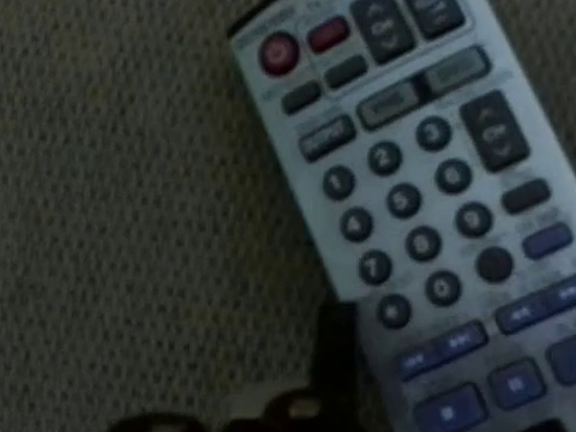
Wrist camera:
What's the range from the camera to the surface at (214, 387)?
188 millimeters.

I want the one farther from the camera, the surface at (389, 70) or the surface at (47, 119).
The surface at (47, 119).

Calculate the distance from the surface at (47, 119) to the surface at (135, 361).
58 millimeters.

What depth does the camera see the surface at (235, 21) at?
181 millimeters.

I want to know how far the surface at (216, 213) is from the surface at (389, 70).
50 millimeters.

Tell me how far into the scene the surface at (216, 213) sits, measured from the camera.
190 millimeters.

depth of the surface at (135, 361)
194 millimeters.

